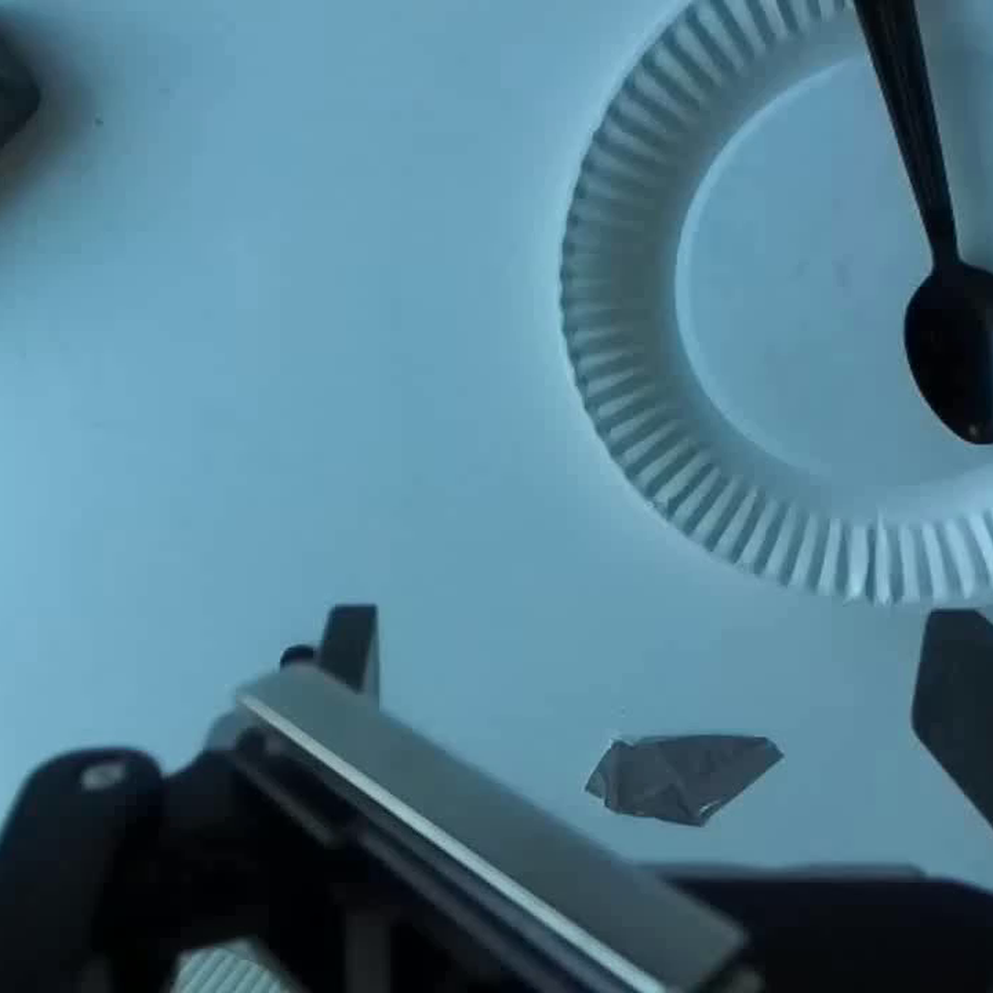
I'd like the distance from the camera to the grey tape scrap. A rough figure will do. Don't use digits.
Thirty-nine centimetres
Distance of the spoon at (971, 353) relative to the grey tape scrap at (684, 775)? A rough figure will do. Don't use digits.
Eighteen centimetres
How long is it, the grey tape scrap? A rough figure will do. Don't use digits.
Six centimetres
